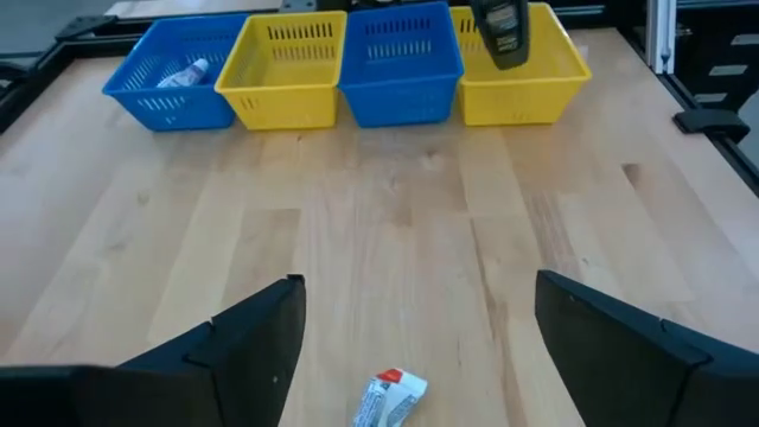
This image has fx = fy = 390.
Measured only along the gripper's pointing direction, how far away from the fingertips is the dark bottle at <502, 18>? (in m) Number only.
0.278
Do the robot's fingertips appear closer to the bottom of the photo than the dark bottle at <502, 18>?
yes
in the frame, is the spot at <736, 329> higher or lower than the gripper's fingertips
lower
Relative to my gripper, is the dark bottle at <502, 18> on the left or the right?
right
